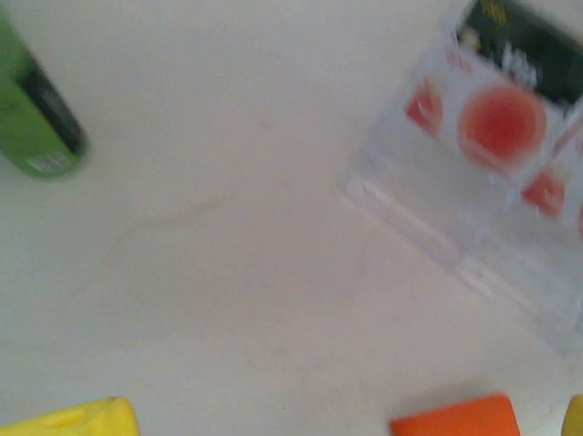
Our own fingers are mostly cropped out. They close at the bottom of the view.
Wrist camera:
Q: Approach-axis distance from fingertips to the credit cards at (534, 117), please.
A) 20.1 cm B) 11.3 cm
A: A)
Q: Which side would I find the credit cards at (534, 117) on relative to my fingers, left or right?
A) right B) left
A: A)
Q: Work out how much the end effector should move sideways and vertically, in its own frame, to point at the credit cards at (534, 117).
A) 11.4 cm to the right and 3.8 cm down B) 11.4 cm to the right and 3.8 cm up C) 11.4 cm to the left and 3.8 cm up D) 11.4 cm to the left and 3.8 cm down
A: B)
